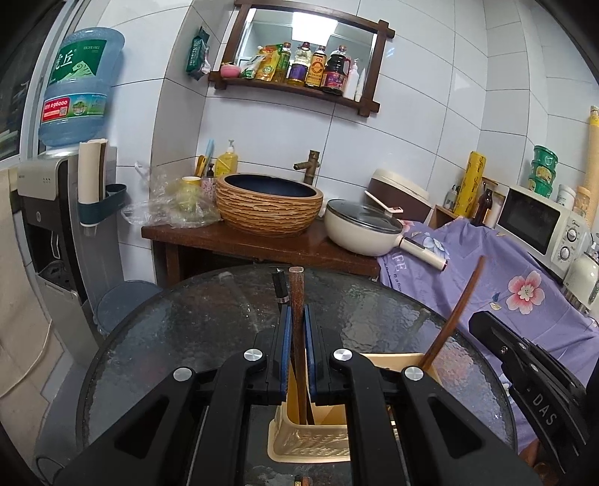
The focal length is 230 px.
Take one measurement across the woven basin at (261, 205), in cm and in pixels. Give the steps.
Physical span ~ 33.4 cm
Edge pixels: (216, 197), (317, 214)
Apparent span = sqrt((317 - 216)**2 + (214 - 197)**2) = 102 px
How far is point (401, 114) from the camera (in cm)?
90.5
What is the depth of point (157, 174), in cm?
62.1
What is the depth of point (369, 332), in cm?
43.9
